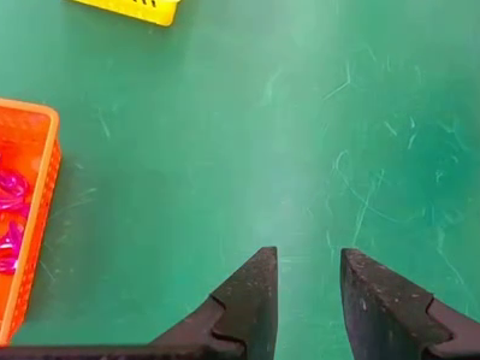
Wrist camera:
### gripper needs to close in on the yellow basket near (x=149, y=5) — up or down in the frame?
up

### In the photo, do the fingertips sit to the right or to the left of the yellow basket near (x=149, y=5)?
right

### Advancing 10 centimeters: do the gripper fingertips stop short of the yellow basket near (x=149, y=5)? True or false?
true

